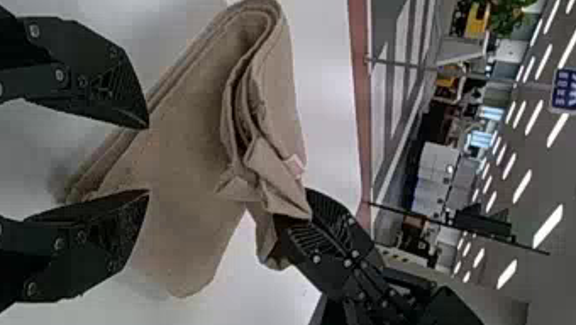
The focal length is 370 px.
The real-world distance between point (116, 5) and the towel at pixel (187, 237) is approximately 18.1 centimeters.
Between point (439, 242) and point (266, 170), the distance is 1002.5 centimeters.
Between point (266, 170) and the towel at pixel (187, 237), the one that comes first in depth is point (266, 170).
